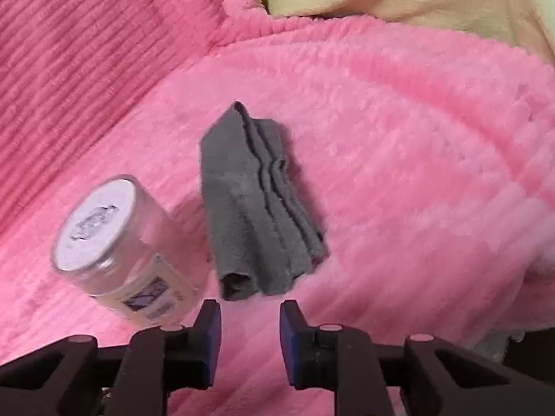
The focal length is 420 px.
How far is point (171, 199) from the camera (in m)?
0.401
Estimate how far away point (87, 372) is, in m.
0.078
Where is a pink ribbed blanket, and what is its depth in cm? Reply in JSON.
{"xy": [72, 43], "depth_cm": 54.4}
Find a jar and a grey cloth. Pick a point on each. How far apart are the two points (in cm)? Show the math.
Jar: at (118, 248), depth ≈ 25.3 cm
Grey cloth: at (264, 238), depth ≈ 26.9 cm
Offset across the image ≈ 9.2 cm
Depth offset = 26.9 − 25.3 = 1.6 cm
Straight-line distance = √(offset across the image² + depth offset²) = √(9.2² + 1.6²) = 9.3 cm
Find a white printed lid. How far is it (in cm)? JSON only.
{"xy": [100, 218], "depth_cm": 27.3}
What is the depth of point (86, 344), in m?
0.084
